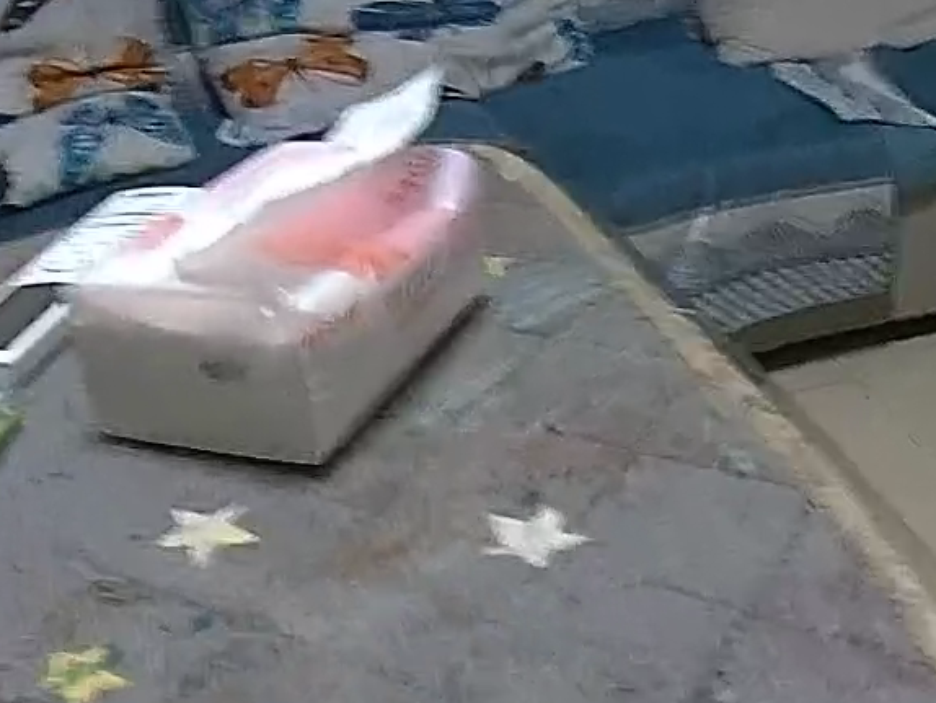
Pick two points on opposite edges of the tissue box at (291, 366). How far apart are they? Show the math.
Real span ≈ 7.6 cm
Endpoints: (269, 201), (304, 463)
Span in the image = √((304 − 269)² + (463 − 201)²) = 264 px
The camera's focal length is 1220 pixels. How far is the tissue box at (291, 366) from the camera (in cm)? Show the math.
Depth = focal length × real span ÷ span in the image = 1220 × 7.6 ÷ 264 = 35.1 cm
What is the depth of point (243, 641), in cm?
28.5
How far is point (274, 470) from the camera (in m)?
0.347
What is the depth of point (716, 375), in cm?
37.3
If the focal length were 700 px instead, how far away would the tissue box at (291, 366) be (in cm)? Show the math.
Depth = focal length × real span ÷ span in the image = 700 × 7.6 ÷ 264 = 20.2 cm
